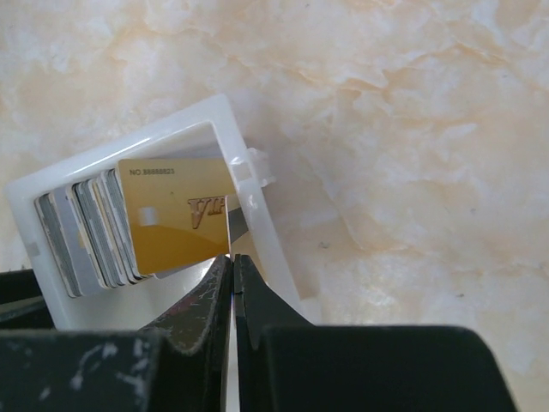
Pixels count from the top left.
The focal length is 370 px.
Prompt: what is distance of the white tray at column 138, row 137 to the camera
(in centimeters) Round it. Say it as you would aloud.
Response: Sixteen centimetres

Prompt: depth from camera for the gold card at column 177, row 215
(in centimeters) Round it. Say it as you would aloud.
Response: Fifteen centimetres

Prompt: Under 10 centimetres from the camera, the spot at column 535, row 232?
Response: No

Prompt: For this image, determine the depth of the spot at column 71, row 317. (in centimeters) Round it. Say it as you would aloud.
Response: Eighteen centimetres

